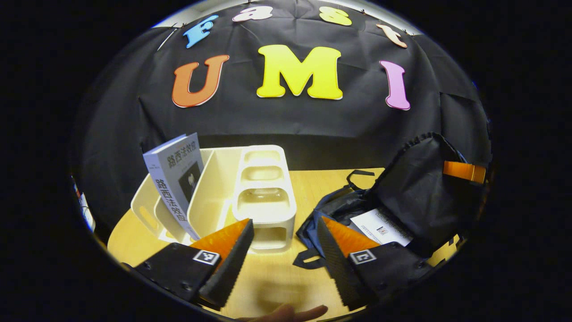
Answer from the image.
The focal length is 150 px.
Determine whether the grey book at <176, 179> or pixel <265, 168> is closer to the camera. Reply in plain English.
Looks like the grey book at <176, 179>.

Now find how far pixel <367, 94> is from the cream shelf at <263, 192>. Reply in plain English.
I get 60.9 centimetres.

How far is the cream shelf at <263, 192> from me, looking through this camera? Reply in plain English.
Roughly 23.8 centimetres from the viewpoint.

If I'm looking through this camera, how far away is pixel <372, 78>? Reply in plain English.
The camera is 42.9 centimetres from pixel <372, 78>.

